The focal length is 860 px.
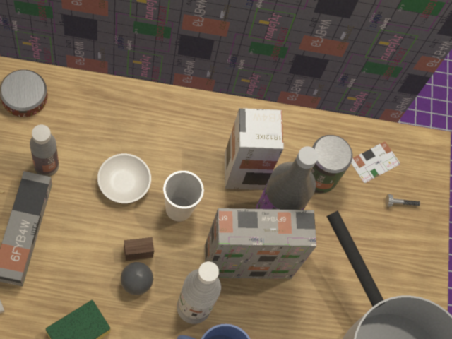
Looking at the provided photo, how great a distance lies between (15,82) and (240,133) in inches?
17.67

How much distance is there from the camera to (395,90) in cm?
198.6

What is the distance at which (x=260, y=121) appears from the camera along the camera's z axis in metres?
1.425

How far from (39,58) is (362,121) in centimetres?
82.3

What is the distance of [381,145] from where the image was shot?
1.655m

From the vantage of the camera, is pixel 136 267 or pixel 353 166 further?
pixel 353 166

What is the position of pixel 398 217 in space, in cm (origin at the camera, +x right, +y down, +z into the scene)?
(32.4, 8.9, 160.4)

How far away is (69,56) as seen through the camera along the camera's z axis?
2021 mm

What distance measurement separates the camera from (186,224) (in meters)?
1.543

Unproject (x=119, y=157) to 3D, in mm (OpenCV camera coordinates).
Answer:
(-194, -21, 1556)

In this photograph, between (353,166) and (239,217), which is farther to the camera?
(353,166)

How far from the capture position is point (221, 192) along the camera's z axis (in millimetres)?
1576

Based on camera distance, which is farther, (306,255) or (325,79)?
(325,79)

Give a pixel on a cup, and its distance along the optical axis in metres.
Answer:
(182,194), 1.547 metres

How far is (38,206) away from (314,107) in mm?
862

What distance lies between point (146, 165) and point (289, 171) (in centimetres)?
31.9

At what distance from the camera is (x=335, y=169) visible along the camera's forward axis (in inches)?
59.13

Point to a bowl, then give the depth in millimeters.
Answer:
[124, 178], 1557 millimeters

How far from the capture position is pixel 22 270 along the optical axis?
143.3 cm
